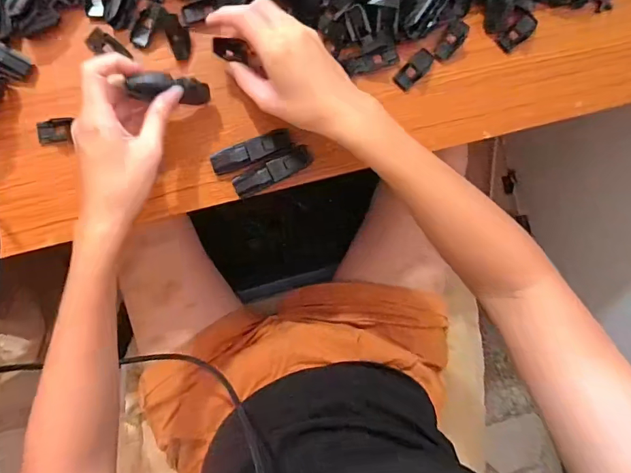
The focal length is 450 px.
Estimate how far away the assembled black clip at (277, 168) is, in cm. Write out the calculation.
Edges: (235, 191), (310, 152)
Real size ~ 7.5 cm
Size in pixels = sqrt((310 - 235)**2 + (191 - 152)**2) = 85 px
Distance = focal length * real size / size in pixels = 450 * 7.5 / 85 = 39.7 cm
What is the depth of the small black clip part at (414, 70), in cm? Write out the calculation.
Edges: (431, 52), (398, 88)
Real size ~ 4.5 cm
Size in pixels = sqrt((431 - 398)**2 + (88 - 52)**2) = 49 px
Distance = focal length * real size / size in pixels = 450 * 4.5 / 49 = 41.3 cm
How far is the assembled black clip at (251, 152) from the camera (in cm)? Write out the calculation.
Edges: (212, 167), (291, 137)
Real size ~ 7.5 cm
Size in pixels = sqrt((291 - 212)**2 + (167 - 137)**2) = 85 px
Distance = focal length * real size / size in pixels = 450 * 7.5 / 85 = 39.7 cm
